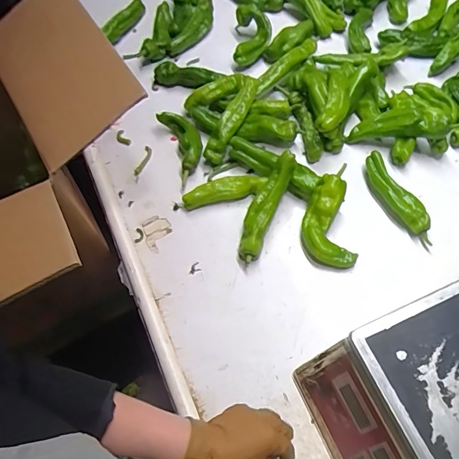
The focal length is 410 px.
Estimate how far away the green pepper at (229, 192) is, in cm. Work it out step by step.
Opposite edges: (181, 198), (266, 181)
Real span ≈ 14.2 cm
Span in pixels = sqrt((266 - 181)^2 + (198 - 181)^2) = 87 px
Depth = focal length * real span / span in pixels = 410 * 14.2 / 87 = 66.9 cm
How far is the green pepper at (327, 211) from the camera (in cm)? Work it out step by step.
Opposite edges: (324, 174), (338, 269)
Real span ≈ 14.8 cm
Span in pixels = sqrt((338 - 324)^2 + (269 - 174)^2) = 96 px
Depth = focal length * real span / span in pixels = 410 * 14.8 / 96 = 63.2 cm
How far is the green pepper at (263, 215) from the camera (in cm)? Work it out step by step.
Opposite edges: (286, 151), (241, 261)
Real span ≈ 18.2 cm
Span in pixels = sqrt((286 - 241)^2 + (261 - 151)^2) = 119 px
Depth = focal length * real span / span in pixels = 410 * 18.2 / 119 = 62.7 cm
